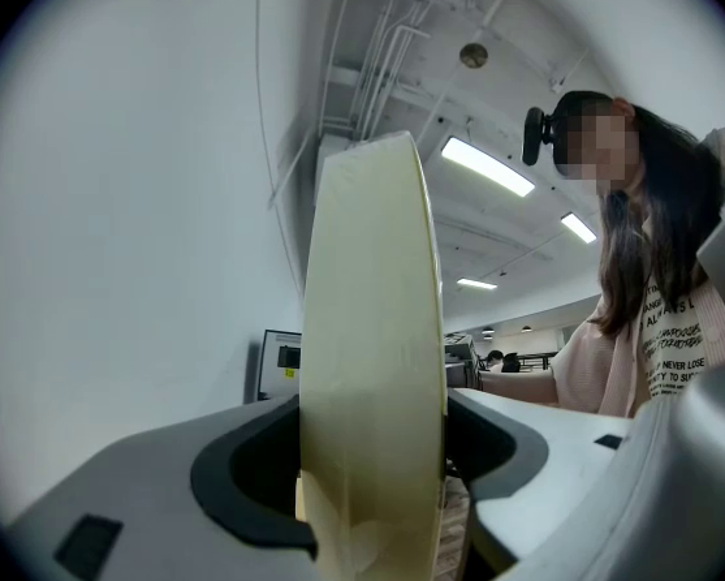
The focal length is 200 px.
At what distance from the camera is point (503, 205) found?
2453 millimetres

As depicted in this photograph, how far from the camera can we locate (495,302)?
4909mm

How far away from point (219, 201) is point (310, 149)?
160.9 centimetres

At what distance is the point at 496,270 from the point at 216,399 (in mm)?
5647

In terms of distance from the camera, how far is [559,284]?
355.8 cm

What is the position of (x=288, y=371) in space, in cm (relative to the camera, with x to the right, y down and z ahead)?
(-47.2, 50.7, 115.3)

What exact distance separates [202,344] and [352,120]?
2.02 m

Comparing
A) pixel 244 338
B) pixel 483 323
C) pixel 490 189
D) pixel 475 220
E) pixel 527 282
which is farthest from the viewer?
pixel 483 323

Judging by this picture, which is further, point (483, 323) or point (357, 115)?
point (483, 323)

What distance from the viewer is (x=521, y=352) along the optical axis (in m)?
5.42

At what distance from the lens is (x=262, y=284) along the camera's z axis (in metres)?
1.38

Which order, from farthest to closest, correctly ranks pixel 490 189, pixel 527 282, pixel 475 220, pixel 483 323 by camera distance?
1. pixel 483 323
2. pixel 527 282
3. pixel 475 220
4. pixel 490 189

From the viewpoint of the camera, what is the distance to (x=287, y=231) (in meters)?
1.86

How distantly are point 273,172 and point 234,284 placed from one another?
2.488 feet

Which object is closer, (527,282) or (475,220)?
(475,220)

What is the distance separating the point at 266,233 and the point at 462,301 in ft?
19.21

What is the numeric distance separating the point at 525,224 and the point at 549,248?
4.114ft

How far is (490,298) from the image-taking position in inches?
198.69

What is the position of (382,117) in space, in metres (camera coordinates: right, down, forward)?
(0.165, -1.764, 1.637)

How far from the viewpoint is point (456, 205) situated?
2664 mm

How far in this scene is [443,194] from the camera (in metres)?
2.53

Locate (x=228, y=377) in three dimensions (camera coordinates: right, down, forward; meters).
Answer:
(-0.697, 0.437, 0.867)

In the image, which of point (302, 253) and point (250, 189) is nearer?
point (250, 189)
